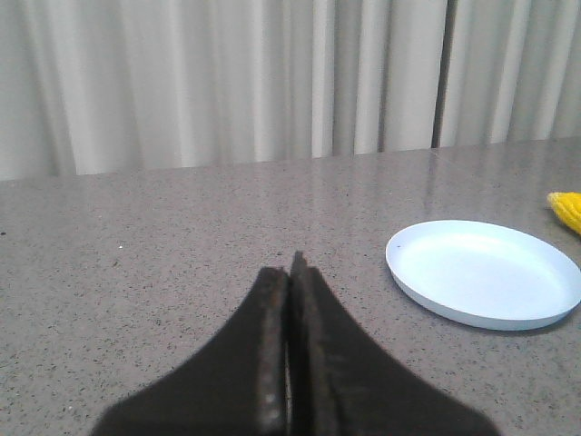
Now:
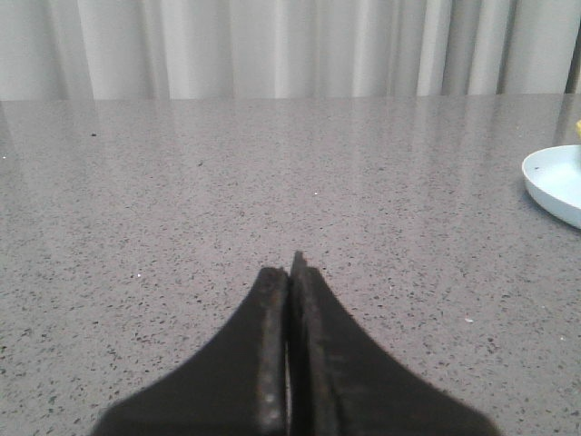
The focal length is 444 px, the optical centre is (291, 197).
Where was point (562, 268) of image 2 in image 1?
[410, 349]
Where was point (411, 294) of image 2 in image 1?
hidden
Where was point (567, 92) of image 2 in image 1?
[433, 146]
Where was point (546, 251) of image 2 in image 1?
[401, 333]
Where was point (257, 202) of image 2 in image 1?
[172, 306]
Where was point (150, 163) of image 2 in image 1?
[67, 266]
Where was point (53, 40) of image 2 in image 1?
out of view
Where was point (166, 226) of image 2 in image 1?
[90, 346]
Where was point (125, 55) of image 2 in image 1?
[29, 137]
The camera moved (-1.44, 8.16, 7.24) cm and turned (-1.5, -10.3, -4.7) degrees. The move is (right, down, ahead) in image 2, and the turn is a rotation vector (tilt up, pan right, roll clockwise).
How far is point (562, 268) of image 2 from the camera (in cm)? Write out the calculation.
Match in image 1: (410, 349)
Lens distortion: small
With the camera's turn undone = (410, 349) rotated by (1.5, 10.3, 4.7) degrees = (486, 359)
Shift in y = 359 - 268 = 91 px
Pixels from centre = 359 - 197 = 162 px
Depth = (focal length × move down - pixels from centre × move ahead) / shift = (444 × 8.16 - 162 × 7.24) / 91 = (3623.04 - 1172.88) / 91 = 2450.16 / 91 = 26.9 cm
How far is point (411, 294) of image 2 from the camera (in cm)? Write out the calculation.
Match in image 1: hidden, so can't triangulate
Depth by eye ≈ 25.4 cm
